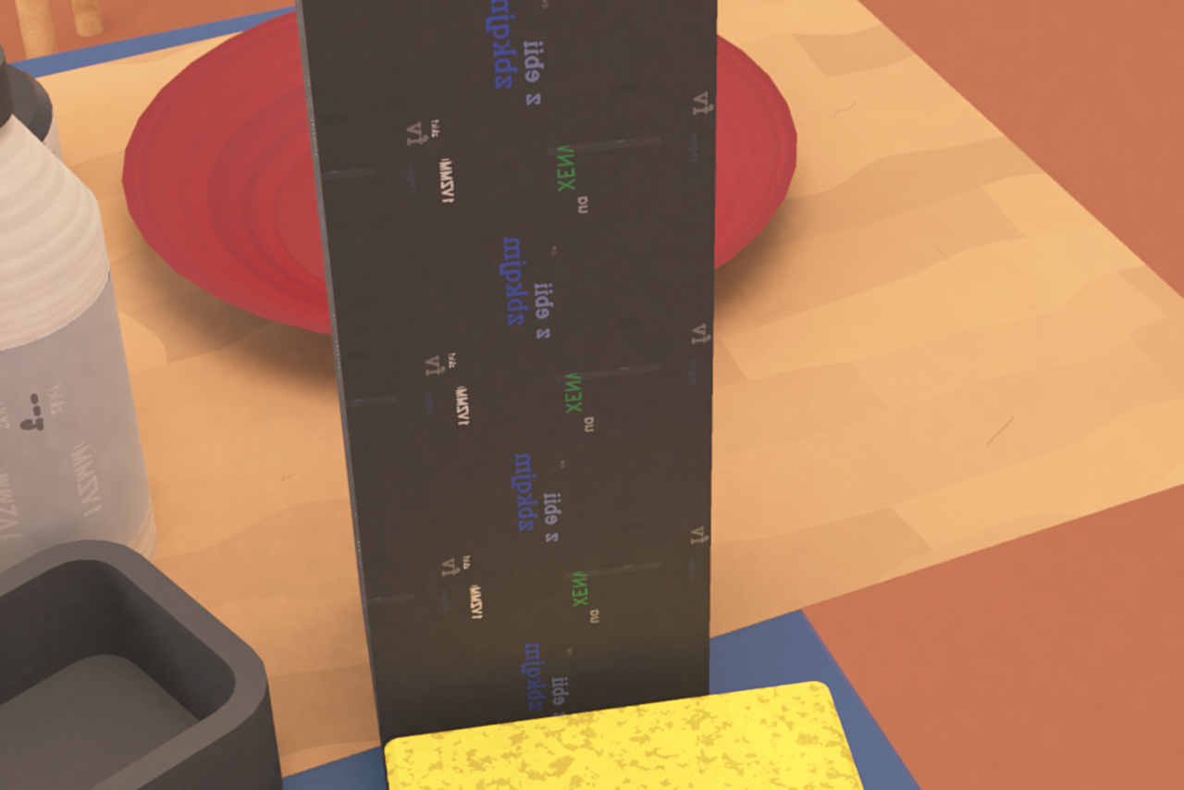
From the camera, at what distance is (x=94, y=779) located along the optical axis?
0.550 meters

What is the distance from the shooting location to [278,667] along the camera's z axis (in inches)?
22.90

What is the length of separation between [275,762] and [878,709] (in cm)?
126.2

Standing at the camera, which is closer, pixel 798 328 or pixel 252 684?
pixel 252 684

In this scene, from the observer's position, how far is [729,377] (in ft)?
2.190

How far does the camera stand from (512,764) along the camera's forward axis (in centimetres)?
51.0

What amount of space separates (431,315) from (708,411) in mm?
64

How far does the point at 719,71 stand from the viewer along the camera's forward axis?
2.484 feet

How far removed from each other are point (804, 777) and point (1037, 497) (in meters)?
0.149

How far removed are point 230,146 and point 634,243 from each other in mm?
309

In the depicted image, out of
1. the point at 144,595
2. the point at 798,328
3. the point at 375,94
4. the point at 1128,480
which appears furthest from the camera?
the point at 798,328

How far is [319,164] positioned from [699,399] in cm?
9.7

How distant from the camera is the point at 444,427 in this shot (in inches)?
19.09

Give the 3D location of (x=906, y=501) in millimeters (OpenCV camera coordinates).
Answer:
(82, 28, 625)

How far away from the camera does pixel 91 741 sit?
55.9 cm

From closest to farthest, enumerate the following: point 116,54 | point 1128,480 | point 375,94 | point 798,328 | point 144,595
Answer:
1. point 375,94
2. point 144,595
3. point 1128,480
4. point 798,328
5. point 116,54

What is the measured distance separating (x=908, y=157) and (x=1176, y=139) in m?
1.685

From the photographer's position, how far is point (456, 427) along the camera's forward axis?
485 millimetres

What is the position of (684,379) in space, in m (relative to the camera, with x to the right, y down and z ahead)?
(0.019, -0.003, 0.488)

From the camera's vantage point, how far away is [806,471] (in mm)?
635

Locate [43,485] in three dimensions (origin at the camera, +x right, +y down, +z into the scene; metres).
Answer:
(-0.129, 0.021, 0.567)

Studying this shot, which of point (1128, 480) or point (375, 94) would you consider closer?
point (375, 94)
